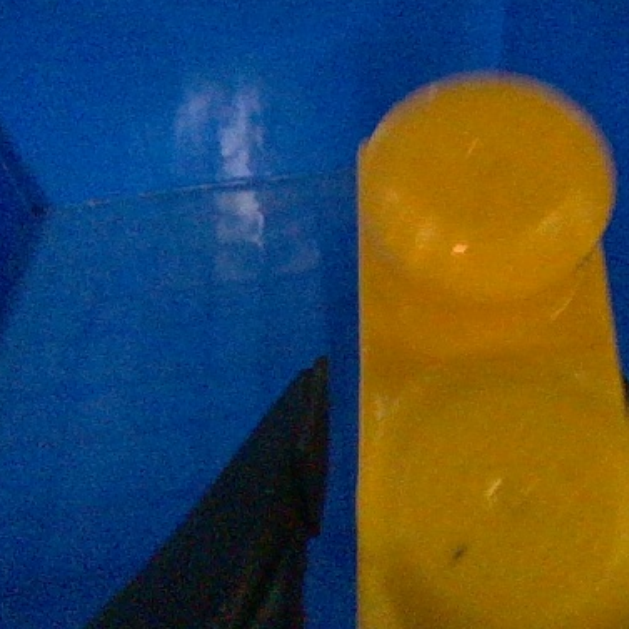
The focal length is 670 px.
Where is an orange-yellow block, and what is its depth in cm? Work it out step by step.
Position in the image: (486, 379)
Opposite edges: (361, 353), (616, 353)
Span in pixels = 616 - 361 = 255 px
True span ≈ 3.0 cm
Depth = focal length · true span / span in pixels = 670 · 3.0 / 255 = 7.9 cm
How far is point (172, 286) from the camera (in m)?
0.378
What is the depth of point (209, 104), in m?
0.401
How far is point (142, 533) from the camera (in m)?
0.280
